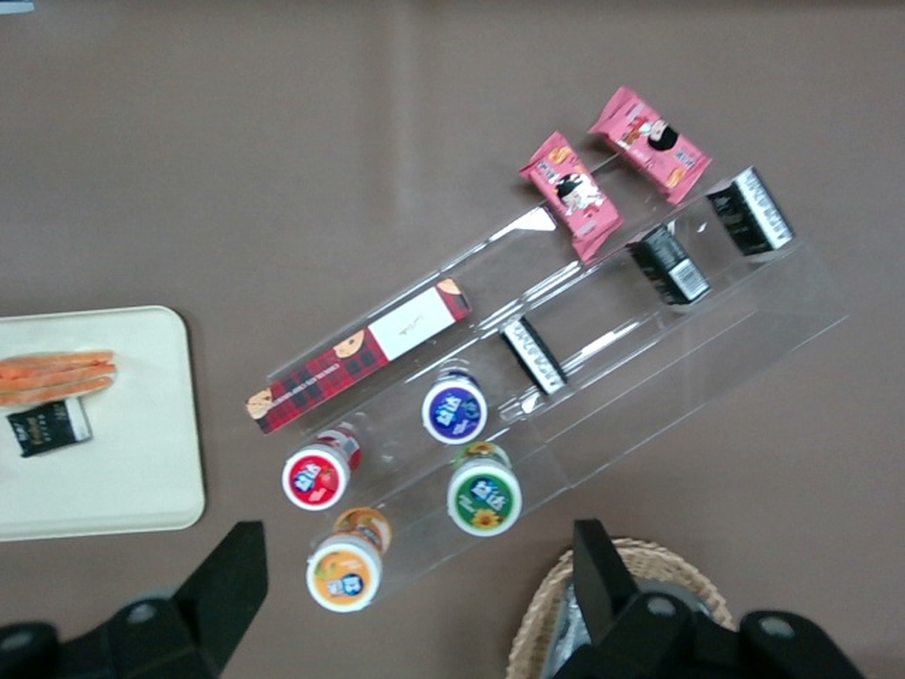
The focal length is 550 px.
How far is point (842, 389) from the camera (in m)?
0.623
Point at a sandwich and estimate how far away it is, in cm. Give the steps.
Position in the image: (57, 376)
Opposite edges: (56, 354), (59, 398)
Apparent size = sqrt((59 - 56)**2 + (398 - 354)**2) = 44 px
Physical size ~ 4.7 cm
Distance = focal length * physical size / apparent size = 550 * 4.7 / 44 = 58.8 cm
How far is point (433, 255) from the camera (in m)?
0.627
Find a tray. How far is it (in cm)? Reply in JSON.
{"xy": [129, 483], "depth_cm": 64.7}
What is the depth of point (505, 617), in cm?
64.7
